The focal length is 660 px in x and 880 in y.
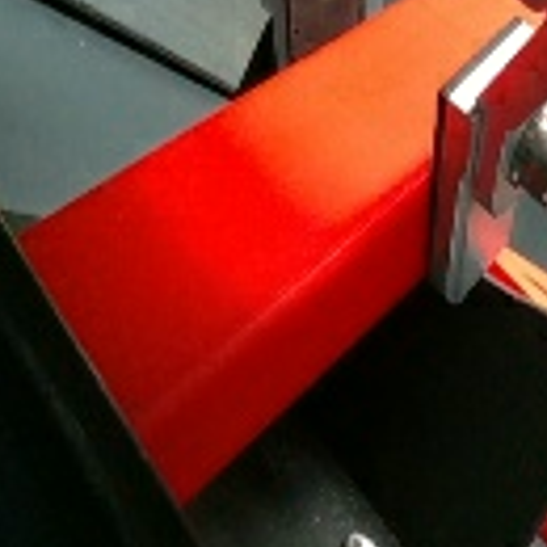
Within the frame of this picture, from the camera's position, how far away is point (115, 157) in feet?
0.81

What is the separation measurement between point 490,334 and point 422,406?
2.1 centimetres

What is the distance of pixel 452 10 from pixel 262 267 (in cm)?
7.4

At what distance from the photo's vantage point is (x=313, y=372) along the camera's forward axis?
0.11 metres

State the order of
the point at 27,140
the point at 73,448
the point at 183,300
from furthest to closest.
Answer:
1. the point at 27,140
2. the point at 183,300
3. the point at 73,448

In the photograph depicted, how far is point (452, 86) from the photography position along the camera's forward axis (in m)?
0.10

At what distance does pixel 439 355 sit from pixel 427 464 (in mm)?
20

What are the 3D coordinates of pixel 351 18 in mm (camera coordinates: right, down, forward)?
(18, -44, 153)

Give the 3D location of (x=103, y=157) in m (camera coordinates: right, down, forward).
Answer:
(-0.059, -0.030, 0.240)

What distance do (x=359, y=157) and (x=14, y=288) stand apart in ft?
0.20

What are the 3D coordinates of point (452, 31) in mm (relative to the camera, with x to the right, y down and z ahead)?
(39, -40, 142)

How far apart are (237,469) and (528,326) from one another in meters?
0.07

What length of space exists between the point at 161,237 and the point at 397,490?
80 mm

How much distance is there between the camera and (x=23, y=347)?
0.274ft

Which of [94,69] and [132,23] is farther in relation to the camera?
[132,23]

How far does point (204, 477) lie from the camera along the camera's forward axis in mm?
104

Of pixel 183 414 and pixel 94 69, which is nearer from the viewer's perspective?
pixel 183 414

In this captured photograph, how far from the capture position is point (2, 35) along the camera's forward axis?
10.53 inches

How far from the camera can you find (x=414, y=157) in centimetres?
11.8

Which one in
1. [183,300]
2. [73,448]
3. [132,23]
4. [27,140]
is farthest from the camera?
[132,23]

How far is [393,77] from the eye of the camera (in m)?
0.13

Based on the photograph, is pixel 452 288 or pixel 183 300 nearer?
pixel 183 300

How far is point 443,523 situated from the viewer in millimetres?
149
